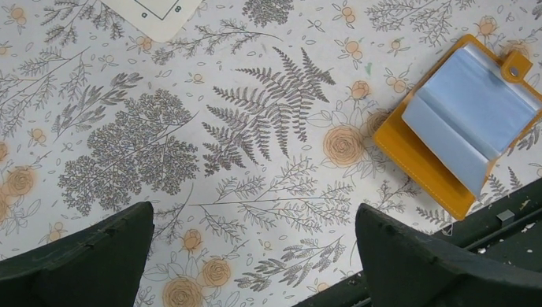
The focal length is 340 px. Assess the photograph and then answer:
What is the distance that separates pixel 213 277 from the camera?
12.55 inches

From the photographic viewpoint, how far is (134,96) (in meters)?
0.337

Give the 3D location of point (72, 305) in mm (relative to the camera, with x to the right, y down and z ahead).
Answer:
(-50, 38, 81)

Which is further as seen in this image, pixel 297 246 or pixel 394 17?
pixel 394 17

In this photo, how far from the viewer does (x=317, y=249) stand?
32.1 cm

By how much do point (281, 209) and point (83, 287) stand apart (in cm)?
24.7

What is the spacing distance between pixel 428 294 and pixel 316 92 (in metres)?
0.269

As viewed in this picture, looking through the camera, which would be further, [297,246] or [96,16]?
[96,16]

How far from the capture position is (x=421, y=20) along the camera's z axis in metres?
0.344

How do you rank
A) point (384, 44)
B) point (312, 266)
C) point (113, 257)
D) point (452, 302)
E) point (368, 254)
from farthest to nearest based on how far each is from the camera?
point (384, 44) > point (312, 266) > point (368, 254) > point (113, 257) > point (452, 302)

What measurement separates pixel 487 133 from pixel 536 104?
5.3 cm

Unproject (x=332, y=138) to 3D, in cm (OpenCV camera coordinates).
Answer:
(5.9, -1.4, 33.2)

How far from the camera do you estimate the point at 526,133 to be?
33.2 centimetres

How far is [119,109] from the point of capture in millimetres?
336

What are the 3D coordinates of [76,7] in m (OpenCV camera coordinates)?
(-0.203, -0.152, 0.347)

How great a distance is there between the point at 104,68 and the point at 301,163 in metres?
0.221

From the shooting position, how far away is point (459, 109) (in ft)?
1.050

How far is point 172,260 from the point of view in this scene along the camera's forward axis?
0.320 meters

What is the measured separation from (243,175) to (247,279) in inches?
3.90

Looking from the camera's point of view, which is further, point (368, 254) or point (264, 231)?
point (264, 231)

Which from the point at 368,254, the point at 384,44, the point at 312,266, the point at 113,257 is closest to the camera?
the point at 113,257

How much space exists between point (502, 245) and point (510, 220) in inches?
1.02

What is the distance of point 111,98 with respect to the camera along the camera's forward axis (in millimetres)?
337
